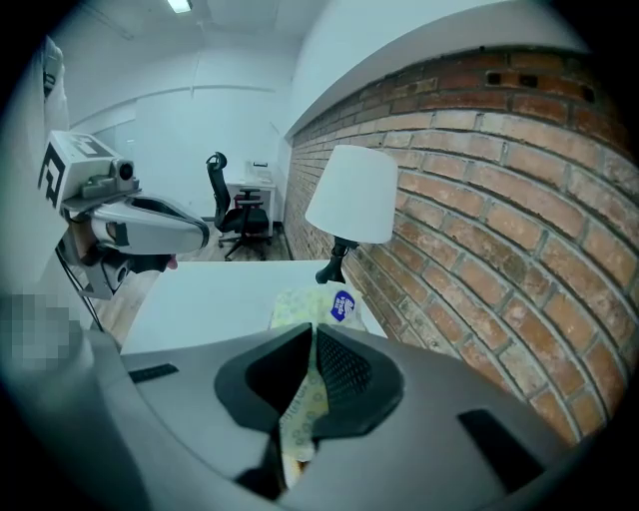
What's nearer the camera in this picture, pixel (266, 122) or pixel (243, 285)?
pixel (243, 285)
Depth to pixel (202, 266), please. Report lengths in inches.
approx. 16 in
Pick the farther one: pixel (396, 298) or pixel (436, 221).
pixel (396, 298)
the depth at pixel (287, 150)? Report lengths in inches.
approx. 75 in
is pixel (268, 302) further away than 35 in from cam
no
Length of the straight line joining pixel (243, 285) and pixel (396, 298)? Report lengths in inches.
approx. 17 in
